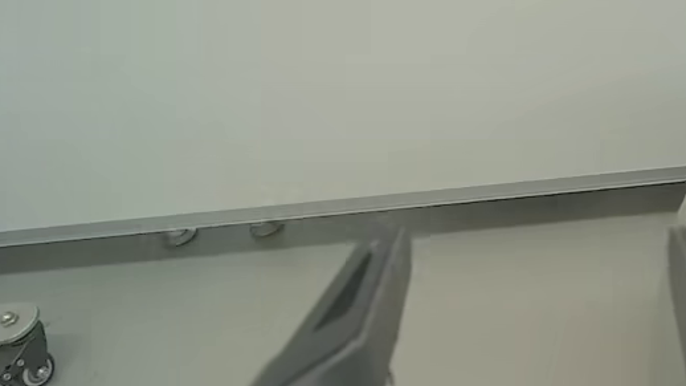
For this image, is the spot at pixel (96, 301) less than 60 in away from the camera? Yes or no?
Yes
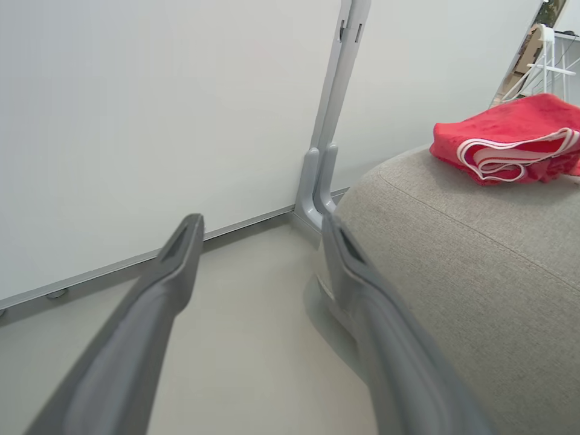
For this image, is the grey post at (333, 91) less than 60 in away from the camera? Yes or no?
Yes
